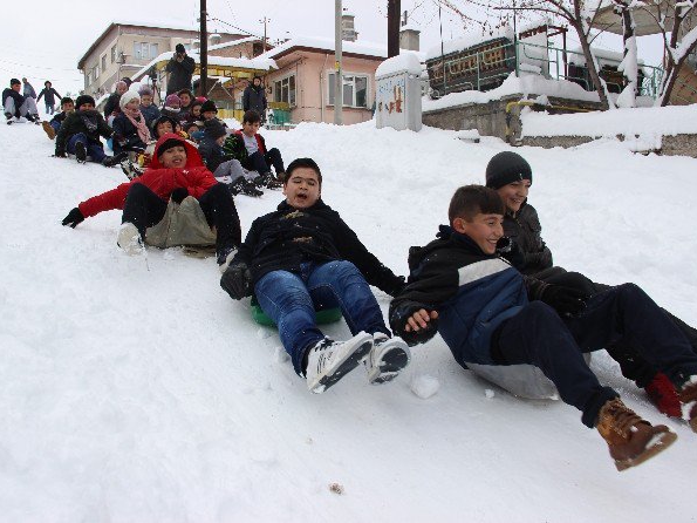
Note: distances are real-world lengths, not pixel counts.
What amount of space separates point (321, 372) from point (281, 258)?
1038mm

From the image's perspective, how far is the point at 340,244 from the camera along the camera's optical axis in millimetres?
3381

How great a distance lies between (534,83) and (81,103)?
7.90 metres

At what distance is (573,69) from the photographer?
41.4ft

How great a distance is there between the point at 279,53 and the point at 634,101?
58.2 feet

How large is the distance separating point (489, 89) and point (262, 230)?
960cm

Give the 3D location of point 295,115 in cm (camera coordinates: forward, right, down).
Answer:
(2501, -239, -659)

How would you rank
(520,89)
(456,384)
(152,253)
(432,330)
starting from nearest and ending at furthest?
1. (432,330)
2. (456,384)
3. (152,253)
4. (520,89)

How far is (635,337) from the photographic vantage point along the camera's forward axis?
225cm

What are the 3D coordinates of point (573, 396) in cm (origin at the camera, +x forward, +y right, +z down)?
(195, 78, 47)

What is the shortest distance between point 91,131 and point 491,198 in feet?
26.5

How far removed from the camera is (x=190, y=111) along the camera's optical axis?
11068 mm

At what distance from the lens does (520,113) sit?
10.0m

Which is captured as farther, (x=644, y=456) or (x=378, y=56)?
(x=378, y=56)

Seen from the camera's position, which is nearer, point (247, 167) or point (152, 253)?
point (152, 253)

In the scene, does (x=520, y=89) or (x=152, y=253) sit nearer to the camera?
(x=152, y=253)

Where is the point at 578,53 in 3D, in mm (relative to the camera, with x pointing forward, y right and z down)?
(11568, 4730, -4288)

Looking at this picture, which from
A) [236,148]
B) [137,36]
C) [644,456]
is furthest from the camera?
[137,36]

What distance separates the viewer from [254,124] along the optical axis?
25.4 ft

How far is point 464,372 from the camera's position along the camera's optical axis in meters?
2.83

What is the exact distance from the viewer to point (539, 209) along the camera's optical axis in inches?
243

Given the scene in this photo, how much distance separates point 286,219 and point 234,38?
43894mm

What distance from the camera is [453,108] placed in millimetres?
11461
